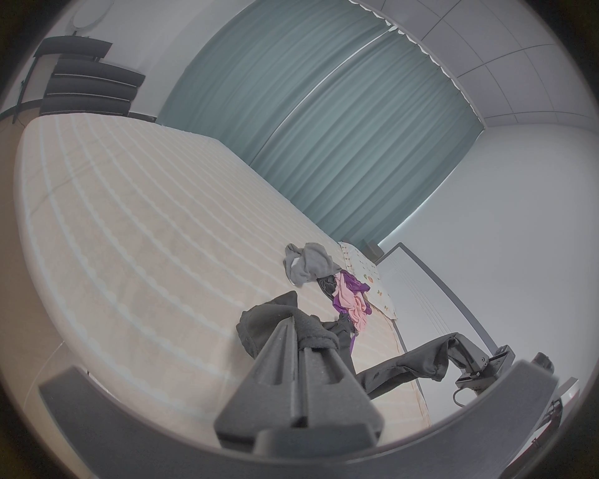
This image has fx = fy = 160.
Please identify which of the surface at (232, 206) and the surface at (190, 185) is nearest the camera. surface at (190, 185)
How far back from the lens is the surface at (252, 293) (millimeters)? A rough figure will do. Leave out the unit. 394
Let me know whether the surface at (388, 231) is farther from the camera than 3000 millimeters. no
